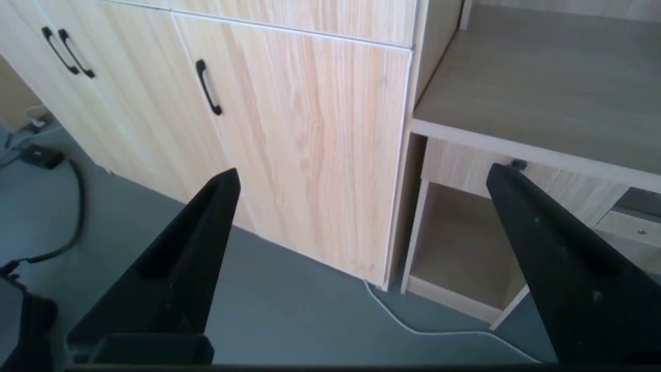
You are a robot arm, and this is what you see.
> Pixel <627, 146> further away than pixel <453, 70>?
No
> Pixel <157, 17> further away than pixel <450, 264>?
No
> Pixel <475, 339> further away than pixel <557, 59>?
Yes
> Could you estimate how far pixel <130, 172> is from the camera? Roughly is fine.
Around 1082 mm
